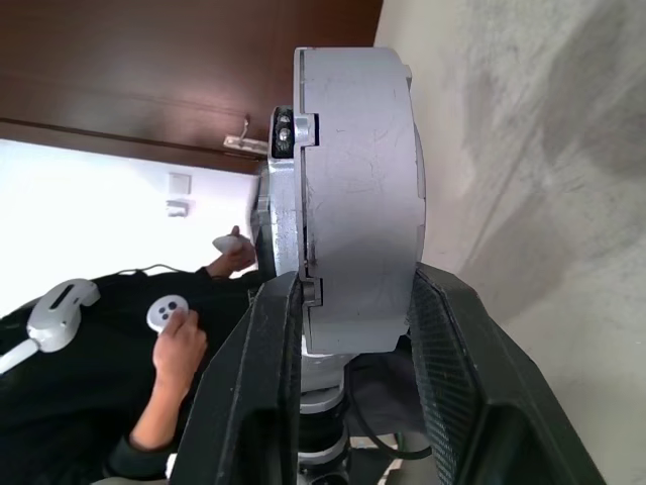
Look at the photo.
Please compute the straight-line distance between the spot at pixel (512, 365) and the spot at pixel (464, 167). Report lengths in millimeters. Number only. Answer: 293
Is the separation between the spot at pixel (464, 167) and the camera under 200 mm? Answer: no
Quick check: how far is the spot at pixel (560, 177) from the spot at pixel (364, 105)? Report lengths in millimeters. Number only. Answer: 184
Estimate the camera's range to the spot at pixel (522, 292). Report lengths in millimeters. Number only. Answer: 248
